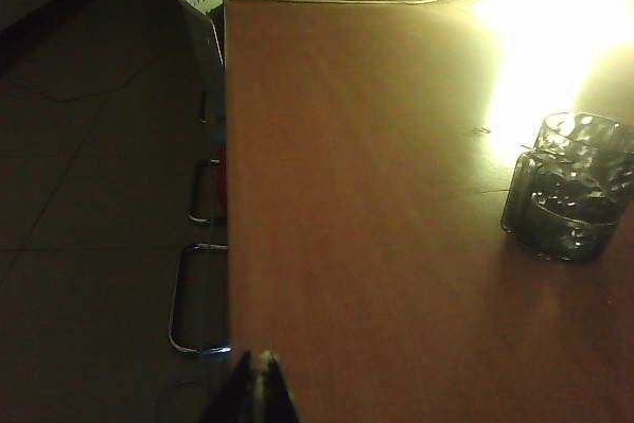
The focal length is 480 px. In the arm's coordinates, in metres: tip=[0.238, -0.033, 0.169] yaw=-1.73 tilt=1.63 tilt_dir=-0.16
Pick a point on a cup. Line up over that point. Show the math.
Cup: pixel (570, 190)
Where the gripper would land: below the picture
Error right in the picture: about 0.200 m
Error up in the picture: about 0.245 m
Picture right, in the arm's axes = (cos(yaw), sin(yaw)) = (cos(-1.73), sin(-1.73)) = (-0.159, -0.987)
Picture up, in the arm's axes = (-sin(yaw), cos(yaw)) = (0.987, -0.159)
Move = error right * picture right + error up * picture up = 0.200 * (-0.159, -0.987) + 0.245 * (0.987, -0.159) = (0.210, -0.236) m
New position = tip + move = (0.238, -0.033) + (0.210, -0.236) = (0.448, -0.269) m
Length of the move = sqrt(0.210^2 + (-0.236)^2) = 0.316 m
Lined up to begin with (within 0.02 m)? 0.316 >= 0.02, so no
